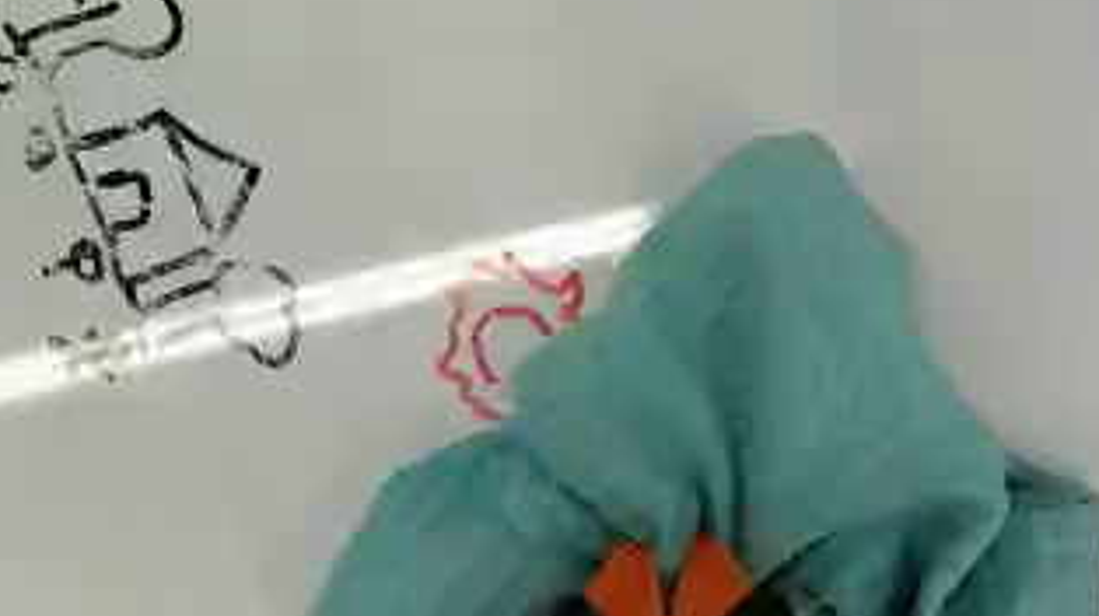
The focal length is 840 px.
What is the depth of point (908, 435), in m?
0.20
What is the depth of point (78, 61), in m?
0.21
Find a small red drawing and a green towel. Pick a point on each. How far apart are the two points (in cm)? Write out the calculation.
Small red drawing: pixel (512, 306), depth ≈ 21.6 cm
Green towel: pixel (754, 393), depth ≈ 20.2 cm
Offset across the image ≈ 6.5 cm
Depth offset = 21.6 − 20.2 = 1.4 cm
Total distance = √(offset across the image² + depth offset²) = √(6.5² + 1.4²) = 6.6 cm
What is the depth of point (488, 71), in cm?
21.3
